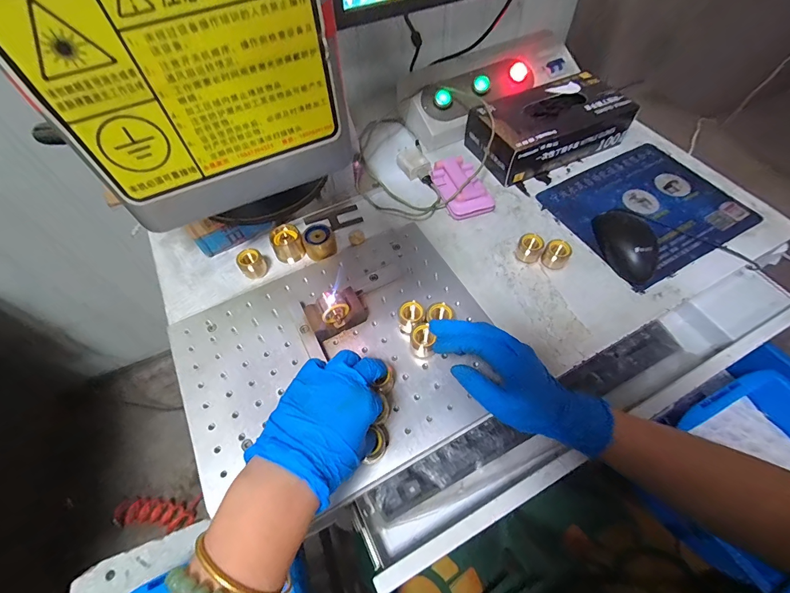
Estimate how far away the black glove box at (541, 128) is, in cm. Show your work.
Edge pixels: (475, 155), (629, 97)
Real span ≈ 25.7 cm
Apparent span = sqrt((629 - 475)^2 + (155 - 97)^2) = 165 px
Focal length ≈ 360 px
Distance = focal length * real span / apparent span = 360 * 25.7 / 165 = 56.1 cm
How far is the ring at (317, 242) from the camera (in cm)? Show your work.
Edge pixels: (319, 222), (319, 261)
Real span ≈ 5.1 cm
Apparent span = 261 - 222 = 39 px
Distance = focal length * real span / apparent span = 360 * 5.1 / 39 = 47.1 cm
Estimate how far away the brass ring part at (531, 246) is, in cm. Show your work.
Edge pixels: (535, 233), (524, 263)
Real span ≈ 4.1 cm
Apparent span = sqrt((535 - 524)^2 + (263 - 233)^2) = 32 px
Distance = focal length * real span / apparent span = 360 * 4.1 / 32 = 46.1 cm
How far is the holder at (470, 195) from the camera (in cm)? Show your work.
Edge pixels: (446, 158), (476, 216)
Real span ≈ 9.6 cm
Apparent span = sqrt((476 - 446)^2 + (216 - 158)^2) = 65 px
Distance = focal length * real span / apparent span = 360 * 9.6 / 65 = 53.2 cm
